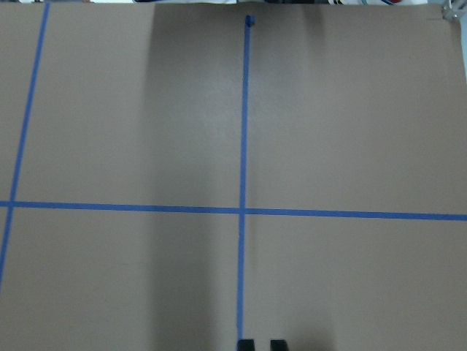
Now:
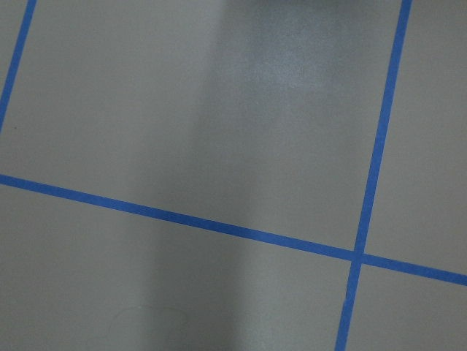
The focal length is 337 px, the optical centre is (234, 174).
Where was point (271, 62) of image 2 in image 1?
[184, 111]
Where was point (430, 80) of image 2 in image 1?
[274, 106]
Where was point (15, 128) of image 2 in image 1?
[38, 173]
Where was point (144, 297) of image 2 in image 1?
[128, 259]
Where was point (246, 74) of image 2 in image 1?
[171, 120]
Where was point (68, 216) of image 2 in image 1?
[76, 219]
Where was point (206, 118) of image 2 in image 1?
[151, 148]
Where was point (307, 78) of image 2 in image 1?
[206, 116]
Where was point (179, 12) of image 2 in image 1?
[128, 92]
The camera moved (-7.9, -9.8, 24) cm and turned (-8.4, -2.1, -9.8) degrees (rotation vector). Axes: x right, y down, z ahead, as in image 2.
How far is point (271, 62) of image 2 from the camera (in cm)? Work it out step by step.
Match in image 1: (184, 111)
Lens distortion: small
Without the rotation = (184, 111) rotated by (8.4, 2.1, 9.8) degrees = (211, 52)
Disparity in x = 211 - 271 = -60 px
Pixels from centre = 211 - 234 = -23 px
Depth = (focal length * move right - pixels from centre * move ahead) / disparity = (337 * (-7.9) - (-23) * 24) / (-60) = (-2662.3 - (-552)) / (-60) = -2110.3 / (-60) = 35.2 cm
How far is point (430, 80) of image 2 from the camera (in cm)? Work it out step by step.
Match in image 1: (274, 106)
Lens distortion: small
Without the rotation = (274, 106) rotated by (8.4, 2.1, 9.8) degrees = (304, 62)
Disparity in x = 304 - 430 = -126 px
Pixels from centre = 304 - 234 = 70 px
Depth = (focal length * move right - pixels from centre * move ahead) / disparity = (337 * (-7.9) - 70 * 24) / (-126) = (-2662.3 - 1680) / (-126) = -4342.3 / (-126) = 34.5 cm
